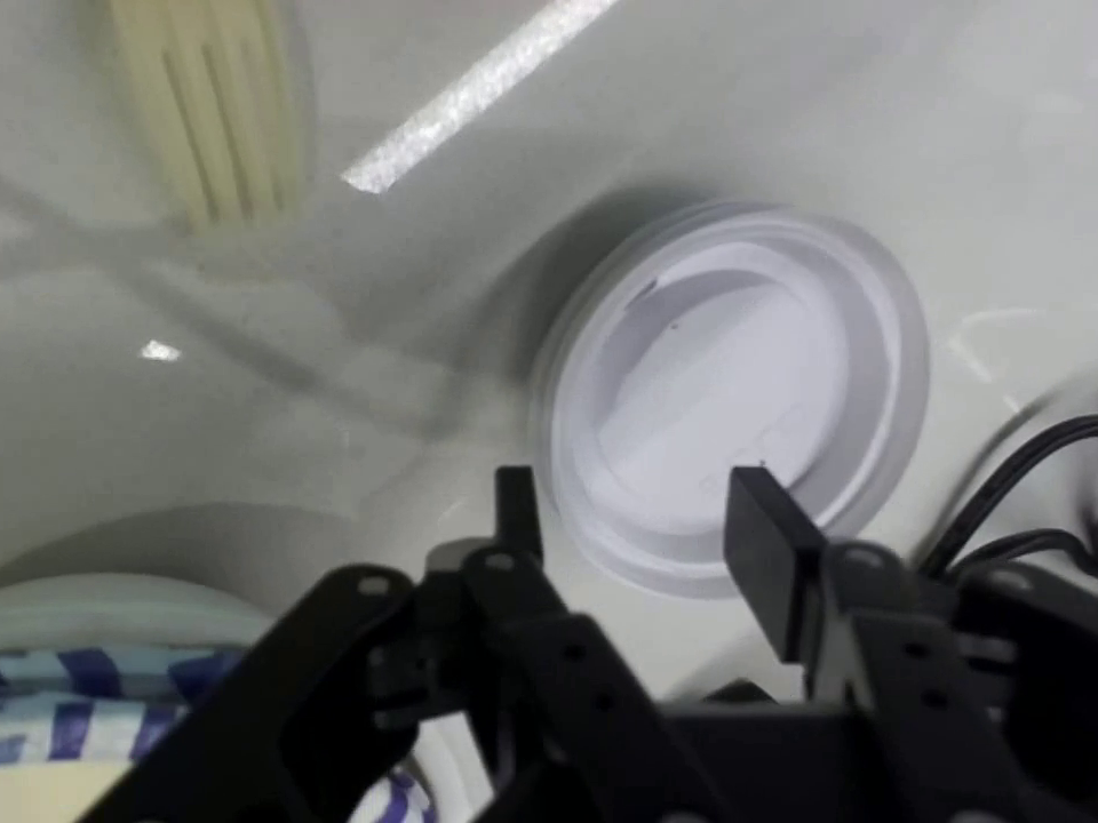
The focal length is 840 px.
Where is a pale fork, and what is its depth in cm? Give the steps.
Position in the image: (216, 114)
Endpoints: (143, 117), (297, 94)
Size in pixels = √((297 − 143)² + (117 − 94)²) = 156 px
True size ≈ 2.8 cm
Distance = focal length × true size / size in pixels = 840 × 2.8 / 156 = 15.1 cm
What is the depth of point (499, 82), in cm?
16.8
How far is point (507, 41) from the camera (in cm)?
16.5
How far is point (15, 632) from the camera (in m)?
0.13
